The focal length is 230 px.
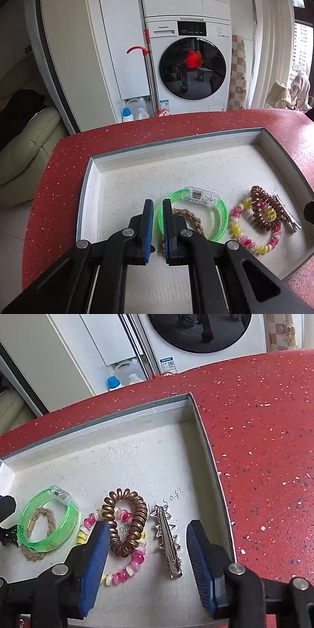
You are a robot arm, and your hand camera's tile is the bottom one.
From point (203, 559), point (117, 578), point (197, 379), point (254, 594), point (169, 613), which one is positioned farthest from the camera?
point (197, 379)

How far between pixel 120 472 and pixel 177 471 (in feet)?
0.20

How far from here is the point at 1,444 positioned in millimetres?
401

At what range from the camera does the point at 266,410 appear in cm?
22.8

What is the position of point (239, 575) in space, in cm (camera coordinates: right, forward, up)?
(3.1, 7.3, -3.9)

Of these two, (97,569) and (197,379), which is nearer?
(97,569)

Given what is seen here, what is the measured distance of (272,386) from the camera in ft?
0.81

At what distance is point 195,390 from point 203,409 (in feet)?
0.15

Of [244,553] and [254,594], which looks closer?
[254,594]

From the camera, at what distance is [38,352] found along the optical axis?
723mm

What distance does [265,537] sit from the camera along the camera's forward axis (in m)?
0.15

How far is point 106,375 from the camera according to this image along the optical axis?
1.10 m

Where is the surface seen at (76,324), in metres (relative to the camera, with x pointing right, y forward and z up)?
(-0.365, 0.833, 0.684)

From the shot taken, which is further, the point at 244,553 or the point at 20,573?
the point at 20,573

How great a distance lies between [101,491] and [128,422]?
85mm

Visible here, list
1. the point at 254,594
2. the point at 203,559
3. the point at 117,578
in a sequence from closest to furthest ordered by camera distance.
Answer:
the point at 254,594
the point at 203,559
the point at 117,578

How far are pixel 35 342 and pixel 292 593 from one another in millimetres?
983

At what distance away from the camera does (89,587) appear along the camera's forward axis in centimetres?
7.6

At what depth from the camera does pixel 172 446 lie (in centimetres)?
23.2

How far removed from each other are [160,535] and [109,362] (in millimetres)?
1156

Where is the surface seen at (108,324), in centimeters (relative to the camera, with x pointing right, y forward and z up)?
(-23.1, 92.0, 72.3)

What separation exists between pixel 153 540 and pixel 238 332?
3.645 ft

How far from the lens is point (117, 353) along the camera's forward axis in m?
1.05
